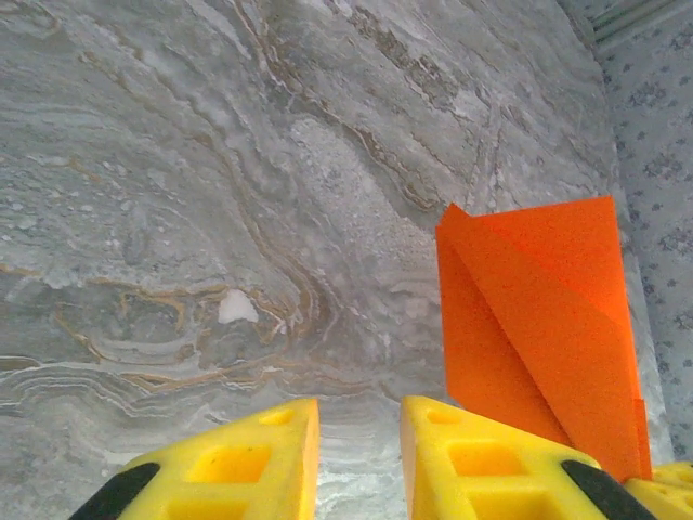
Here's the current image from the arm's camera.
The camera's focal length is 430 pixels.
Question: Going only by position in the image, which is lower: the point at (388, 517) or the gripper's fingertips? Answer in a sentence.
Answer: The point at (388, 517) is lower in the image.

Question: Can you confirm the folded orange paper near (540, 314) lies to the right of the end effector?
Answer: Yes

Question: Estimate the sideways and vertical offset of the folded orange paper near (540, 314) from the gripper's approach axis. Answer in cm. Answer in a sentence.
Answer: Aligning the claw with the folded orange paper near (540, 314) in gripper coordinates takes 9.2 centimetres to the right and 4.4 centimetres down.

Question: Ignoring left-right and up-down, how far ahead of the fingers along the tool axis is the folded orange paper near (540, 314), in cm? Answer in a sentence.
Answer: Only counting the approach direction, the folded orange paper near (540, 314) is forward of the fingertip plane by 11.2 centimetres.

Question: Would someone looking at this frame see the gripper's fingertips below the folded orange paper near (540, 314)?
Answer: Yes.

